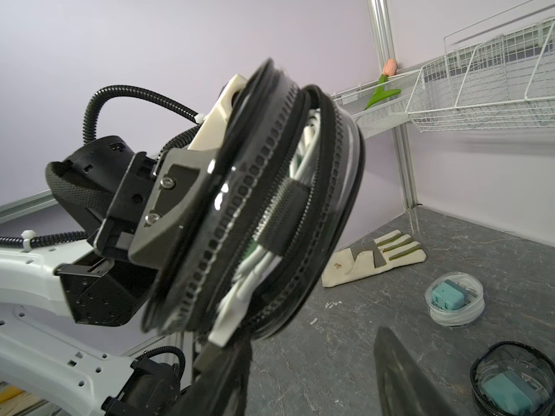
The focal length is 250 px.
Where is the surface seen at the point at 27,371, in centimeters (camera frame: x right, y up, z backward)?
(-28.0, -17.3, -33.4)

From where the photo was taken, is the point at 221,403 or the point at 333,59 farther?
the point at 333,59

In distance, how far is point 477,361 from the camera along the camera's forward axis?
1.014ft

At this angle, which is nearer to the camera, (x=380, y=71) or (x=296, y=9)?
(x=296, y=9)

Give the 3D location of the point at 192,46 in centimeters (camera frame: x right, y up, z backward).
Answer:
(-18.4, 33.6, -58.0)

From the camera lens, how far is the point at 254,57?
61.4 cm

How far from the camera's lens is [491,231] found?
1.797 feet

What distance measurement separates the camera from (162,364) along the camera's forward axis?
40.5 cm

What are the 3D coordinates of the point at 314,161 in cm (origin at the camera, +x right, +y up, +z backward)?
(1.3, 1.4, -8.2)

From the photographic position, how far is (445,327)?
1.317ft

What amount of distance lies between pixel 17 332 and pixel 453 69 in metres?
0.833

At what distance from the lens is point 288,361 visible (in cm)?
47.5

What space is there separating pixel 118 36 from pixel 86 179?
18.99 inches

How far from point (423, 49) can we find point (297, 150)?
69.2cm

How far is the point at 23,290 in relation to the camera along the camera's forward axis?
27.3 cm

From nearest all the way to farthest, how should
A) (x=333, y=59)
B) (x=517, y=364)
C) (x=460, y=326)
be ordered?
(x=517, y=364), (x=460, y=326), (x=333, y=59)

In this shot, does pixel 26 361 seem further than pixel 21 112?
No

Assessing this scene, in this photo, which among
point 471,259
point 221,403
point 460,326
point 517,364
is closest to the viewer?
point 221,403

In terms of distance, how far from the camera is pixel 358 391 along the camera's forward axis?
1.241 ft

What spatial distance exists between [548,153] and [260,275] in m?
0.640

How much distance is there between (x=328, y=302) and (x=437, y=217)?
0.406 meters

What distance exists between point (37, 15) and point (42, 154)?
9.22 inches

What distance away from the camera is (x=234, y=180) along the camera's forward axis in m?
0.072
